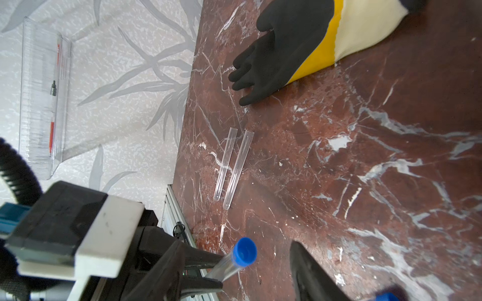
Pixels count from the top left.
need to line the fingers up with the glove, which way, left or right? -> right
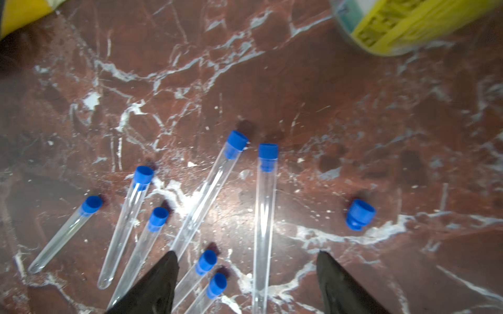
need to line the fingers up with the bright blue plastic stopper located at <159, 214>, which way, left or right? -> left
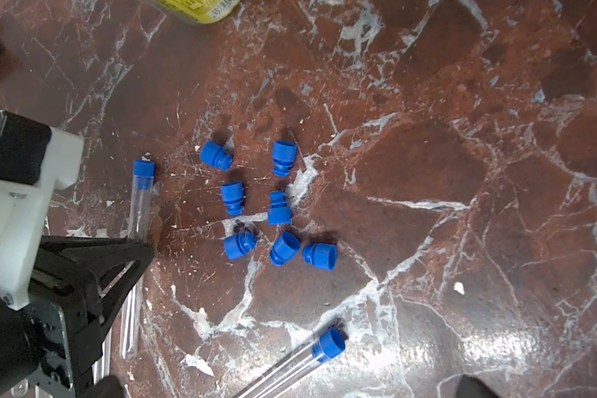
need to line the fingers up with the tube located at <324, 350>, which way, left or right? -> right
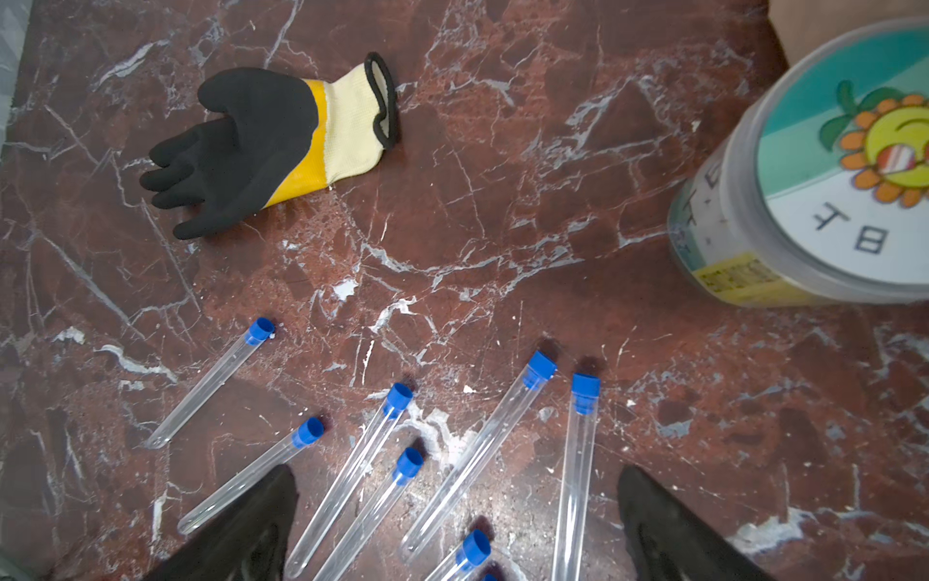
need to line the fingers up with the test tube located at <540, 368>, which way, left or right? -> right
